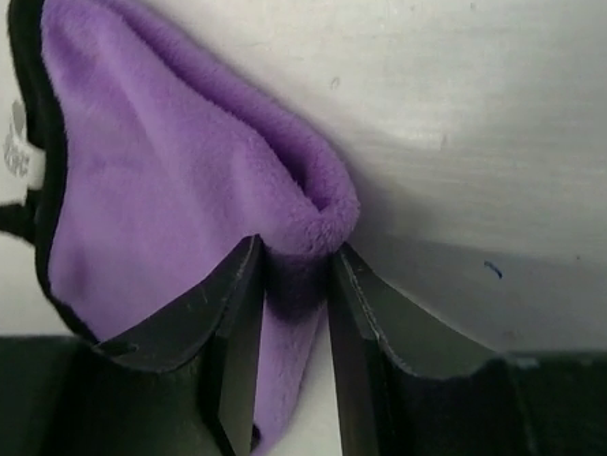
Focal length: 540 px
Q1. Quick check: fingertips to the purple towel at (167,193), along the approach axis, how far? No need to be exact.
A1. about 0.03 m

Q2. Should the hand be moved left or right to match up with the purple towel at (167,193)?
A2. left

